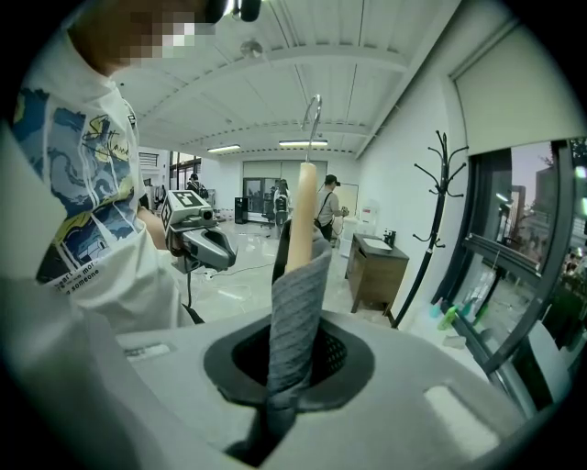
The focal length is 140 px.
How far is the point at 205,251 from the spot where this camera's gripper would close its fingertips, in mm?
149

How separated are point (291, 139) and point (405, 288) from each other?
4.189 meters

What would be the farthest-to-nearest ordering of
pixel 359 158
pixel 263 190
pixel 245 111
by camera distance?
pixel 263 190 → pixel 359 158 → pixel 245 111

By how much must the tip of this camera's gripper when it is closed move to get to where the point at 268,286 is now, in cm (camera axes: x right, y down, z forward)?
(-34.9, 65.7, 169.8)

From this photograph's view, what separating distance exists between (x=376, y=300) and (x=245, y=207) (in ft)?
16.888

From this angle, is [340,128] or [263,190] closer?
[340,128]

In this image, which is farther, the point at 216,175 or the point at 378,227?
the point at 216,175

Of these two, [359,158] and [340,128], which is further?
[359,158]

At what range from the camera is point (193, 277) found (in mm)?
1731

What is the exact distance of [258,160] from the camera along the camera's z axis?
4.812m

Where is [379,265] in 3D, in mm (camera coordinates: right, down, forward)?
(838, 306, 1228)

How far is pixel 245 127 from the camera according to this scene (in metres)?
2.926

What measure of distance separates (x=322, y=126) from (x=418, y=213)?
2.764 metres

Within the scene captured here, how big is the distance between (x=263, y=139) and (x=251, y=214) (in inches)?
109.80

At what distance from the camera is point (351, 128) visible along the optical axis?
2495mm

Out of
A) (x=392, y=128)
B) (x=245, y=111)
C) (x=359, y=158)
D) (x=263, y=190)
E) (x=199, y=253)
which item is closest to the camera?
(x=199, y=253)

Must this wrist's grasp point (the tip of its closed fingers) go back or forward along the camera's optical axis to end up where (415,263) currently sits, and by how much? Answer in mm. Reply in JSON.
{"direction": "forward", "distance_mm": 941}

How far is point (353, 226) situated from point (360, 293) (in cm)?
175.9

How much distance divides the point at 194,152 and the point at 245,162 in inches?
76.06

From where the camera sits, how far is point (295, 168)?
475.4 cm

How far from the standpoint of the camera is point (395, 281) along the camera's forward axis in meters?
1.216

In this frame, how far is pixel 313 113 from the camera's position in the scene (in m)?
2.229

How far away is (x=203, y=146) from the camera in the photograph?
379.6 centimetres

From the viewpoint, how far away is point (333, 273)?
87.64 inches

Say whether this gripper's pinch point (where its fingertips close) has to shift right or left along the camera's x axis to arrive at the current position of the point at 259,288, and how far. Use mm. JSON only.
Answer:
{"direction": "left", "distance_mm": 462}

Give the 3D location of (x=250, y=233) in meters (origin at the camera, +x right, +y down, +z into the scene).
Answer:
(-1.329, -0.036, 4.119)

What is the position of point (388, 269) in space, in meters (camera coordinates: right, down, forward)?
(0.940, 0.346, 1.211)
